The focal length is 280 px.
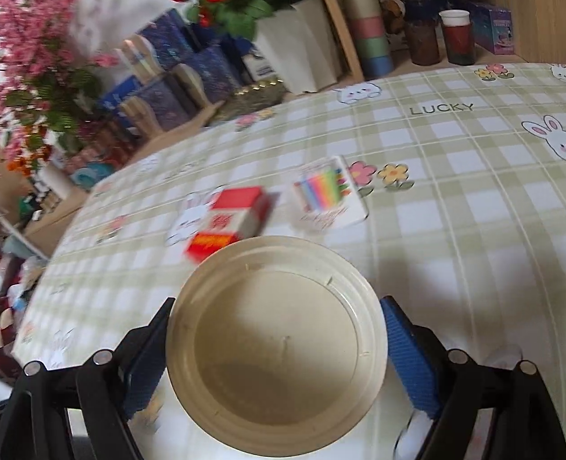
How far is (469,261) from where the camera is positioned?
0.563 feet

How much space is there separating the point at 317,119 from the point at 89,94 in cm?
105.4

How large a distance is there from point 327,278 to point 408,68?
1.830 feet

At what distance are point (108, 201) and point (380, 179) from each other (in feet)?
1.877

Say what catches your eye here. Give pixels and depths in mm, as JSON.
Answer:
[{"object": "checked tablecloth", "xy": [482, 210], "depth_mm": 191}, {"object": "red cigarette box", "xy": [231, 219], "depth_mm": 268}, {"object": "round cream plastic lid", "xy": [276, 345], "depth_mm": 104}]

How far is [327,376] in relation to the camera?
0.310 feet

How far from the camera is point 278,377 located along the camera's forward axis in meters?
0.098

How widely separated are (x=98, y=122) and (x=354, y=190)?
107.3cm

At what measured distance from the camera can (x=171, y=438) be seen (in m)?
0.166

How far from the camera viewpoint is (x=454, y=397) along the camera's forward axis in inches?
2.09

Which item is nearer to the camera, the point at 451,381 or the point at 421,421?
the point at 451,381

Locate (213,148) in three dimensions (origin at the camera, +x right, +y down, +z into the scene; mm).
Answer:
(-122, -143, 462)

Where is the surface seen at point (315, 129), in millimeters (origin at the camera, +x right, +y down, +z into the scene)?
(46, -139, 367)

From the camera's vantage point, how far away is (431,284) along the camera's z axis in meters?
0.176

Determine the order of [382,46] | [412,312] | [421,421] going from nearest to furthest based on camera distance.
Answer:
[421,421] < [412,312] < [382,46]

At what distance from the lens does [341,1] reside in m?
0.366

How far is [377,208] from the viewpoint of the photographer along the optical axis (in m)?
0.240

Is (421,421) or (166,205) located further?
(166,205)
